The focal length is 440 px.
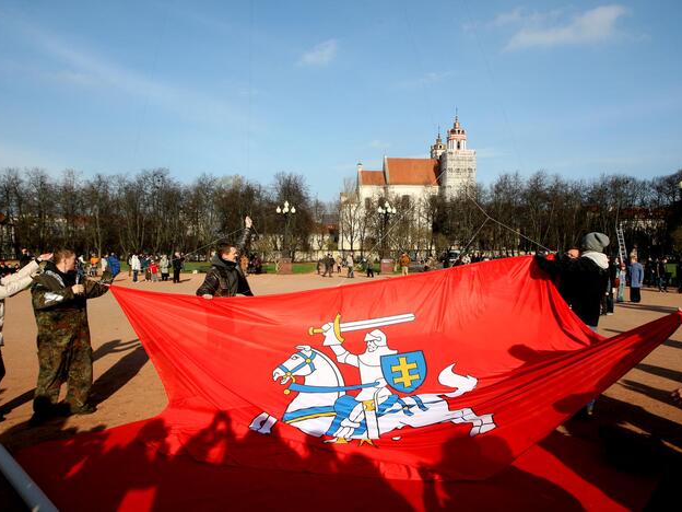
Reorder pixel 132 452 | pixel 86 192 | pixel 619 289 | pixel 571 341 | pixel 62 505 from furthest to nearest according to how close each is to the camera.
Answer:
pixel 86 192, pixel 619 289, pixel 571 341, pixel 132 452, pixel 62 505

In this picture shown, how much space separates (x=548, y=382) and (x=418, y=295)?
83.4 inches

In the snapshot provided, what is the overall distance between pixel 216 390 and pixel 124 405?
1.99m

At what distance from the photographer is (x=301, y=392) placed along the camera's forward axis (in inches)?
199

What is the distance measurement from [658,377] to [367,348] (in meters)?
5.48

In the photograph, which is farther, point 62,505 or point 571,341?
point 571,341

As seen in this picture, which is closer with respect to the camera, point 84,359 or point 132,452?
point 132,452

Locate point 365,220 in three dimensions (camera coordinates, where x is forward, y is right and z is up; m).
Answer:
(58.80, 3.34, 4.77)

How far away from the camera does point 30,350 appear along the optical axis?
972cm

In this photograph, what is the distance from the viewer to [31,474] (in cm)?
418

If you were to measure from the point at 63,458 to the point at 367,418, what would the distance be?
3.08 m

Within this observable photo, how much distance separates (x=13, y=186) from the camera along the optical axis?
56.3 m

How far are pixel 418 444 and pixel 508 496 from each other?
3.06 ft

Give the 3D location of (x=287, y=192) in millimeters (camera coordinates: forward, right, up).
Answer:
(64681, -7761, 9406)

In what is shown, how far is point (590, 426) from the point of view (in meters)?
5.16

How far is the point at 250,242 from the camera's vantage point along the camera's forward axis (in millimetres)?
43359

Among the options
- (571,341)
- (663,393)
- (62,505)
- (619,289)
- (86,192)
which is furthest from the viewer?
(86,192)

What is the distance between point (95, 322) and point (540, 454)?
13.0 metres

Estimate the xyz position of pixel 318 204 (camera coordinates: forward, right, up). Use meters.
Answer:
(72.76, -3.67, 8.61)

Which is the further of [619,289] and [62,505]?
[619,289]

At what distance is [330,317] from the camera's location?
5635 millimetres

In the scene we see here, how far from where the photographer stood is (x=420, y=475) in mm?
3876

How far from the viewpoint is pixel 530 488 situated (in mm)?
3721
